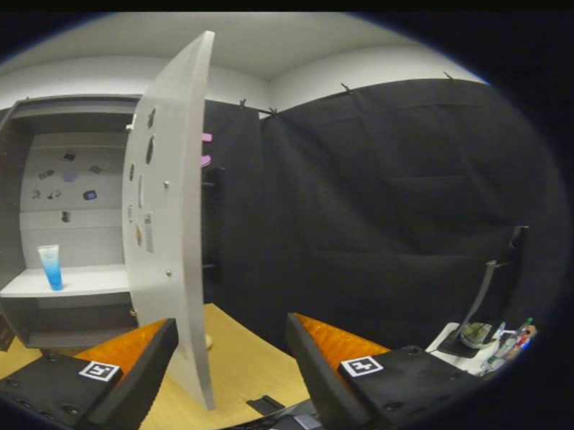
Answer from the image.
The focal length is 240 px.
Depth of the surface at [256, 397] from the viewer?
41.9 cm

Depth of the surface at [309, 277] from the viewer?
112.5 cm

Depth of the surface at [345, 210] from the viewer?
106.7 cm

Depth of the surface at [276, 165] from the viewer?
133.1 cm

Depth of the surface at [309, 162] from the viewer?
122.8 cm

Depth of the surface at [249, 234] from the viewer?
127.7 cm

